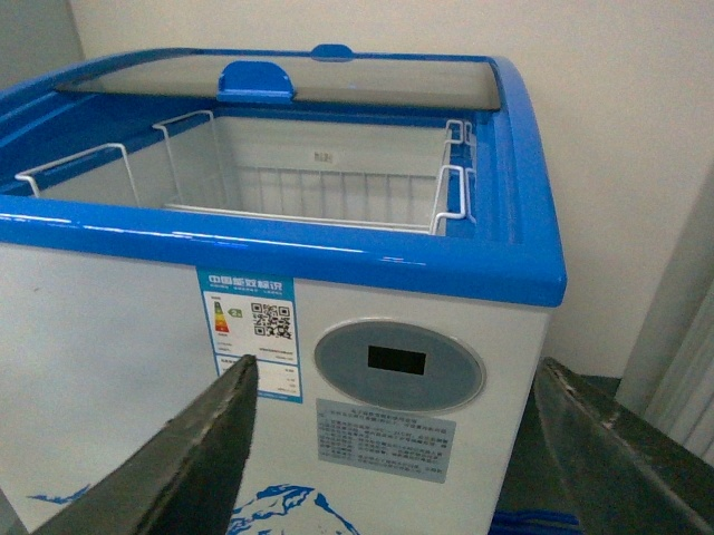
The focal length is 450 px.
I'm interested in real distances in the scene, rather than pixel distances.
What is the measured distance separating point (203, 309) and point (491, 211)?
21.9cm

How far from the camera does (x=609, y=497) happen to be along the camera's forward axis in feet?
0.252

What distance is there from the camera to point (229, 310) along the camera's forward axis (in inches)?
12.00

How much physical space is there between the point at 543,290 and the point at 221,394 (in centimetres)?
20.7

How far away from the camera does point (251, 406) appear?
9.8cm

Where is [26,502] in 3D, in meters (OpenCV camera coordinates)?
(-0.402, 0.279, 0.535)

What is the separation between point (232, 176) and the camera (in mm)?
843

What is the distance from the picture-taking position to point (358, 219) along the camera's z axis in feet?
2.809

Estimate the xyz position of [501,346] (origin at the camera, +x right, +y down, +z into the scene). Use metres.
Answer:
(0.088, 0.045, 0.272)

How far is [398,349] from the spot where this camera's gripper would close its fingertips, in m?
0.190

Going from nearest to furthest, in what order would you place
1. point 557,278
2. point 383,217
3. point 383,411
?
point 557,278
point 383,411
point 383,217

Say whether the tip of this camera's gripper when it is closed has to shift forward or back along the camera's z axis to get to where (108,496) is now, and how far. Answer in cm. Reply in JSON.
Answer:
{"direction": "back", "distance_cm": 4.0}

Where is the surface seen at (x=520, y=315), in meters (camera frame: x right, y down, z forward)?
(0.095, 0.025, 0.259)

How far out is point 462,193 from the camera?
412 mm

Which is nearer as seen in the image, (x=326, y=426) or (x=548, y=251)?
(x=548, y=251)

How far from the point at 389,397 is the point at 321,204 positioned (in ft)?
1.945

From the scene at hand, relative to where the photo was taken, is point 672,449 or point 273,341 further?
point 273,341

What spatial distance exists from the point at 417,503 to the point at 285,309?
211 mm

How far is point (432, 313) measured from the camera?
0.270m

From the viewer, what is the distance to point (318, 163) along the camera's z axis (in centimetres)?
80.7

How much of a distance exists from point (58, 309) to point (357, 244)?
248 millimetres

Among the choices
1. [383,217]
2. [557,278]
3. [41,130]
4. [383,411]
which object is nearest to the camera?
[557,278]

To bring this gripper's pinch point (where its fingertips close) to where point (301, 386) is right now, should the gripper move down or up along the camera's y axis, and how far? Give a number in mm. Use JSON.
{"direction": "down", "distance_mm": 61}

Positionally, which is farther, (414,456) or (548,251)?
(414,456)

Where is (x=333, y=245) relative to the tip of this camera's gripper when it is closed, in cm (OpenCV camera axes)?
(-2.2, -3.9, 16.5)

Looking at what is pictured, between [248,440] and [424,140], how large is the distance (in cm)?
70.1

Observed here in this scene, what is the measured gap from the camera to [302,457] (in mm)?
371
